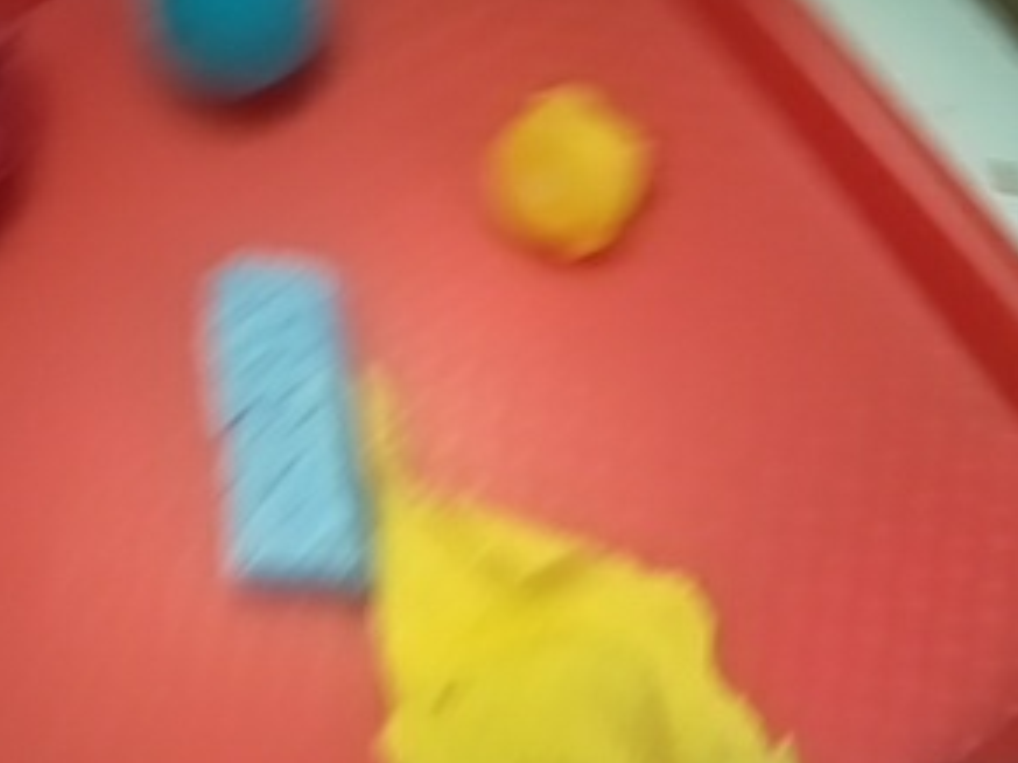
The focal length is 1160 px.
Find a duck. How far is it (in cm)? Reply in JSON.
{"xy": [564, 173], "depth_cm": 25.1}
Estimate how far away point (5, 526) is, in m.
0.25
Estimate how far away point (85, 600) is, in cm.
24.9
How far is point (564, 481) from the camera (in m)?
0.25
